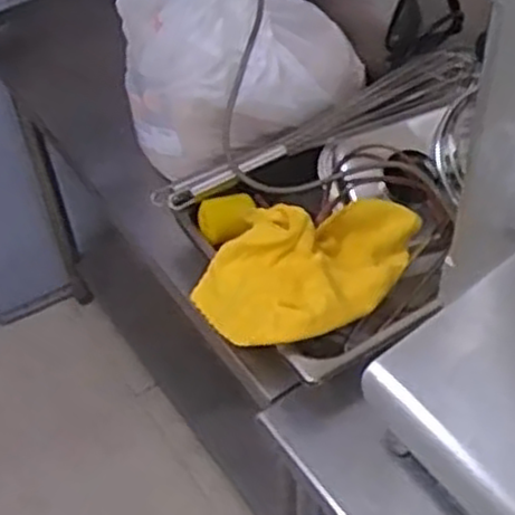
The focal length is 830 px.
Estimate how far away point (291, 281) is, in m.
0.904
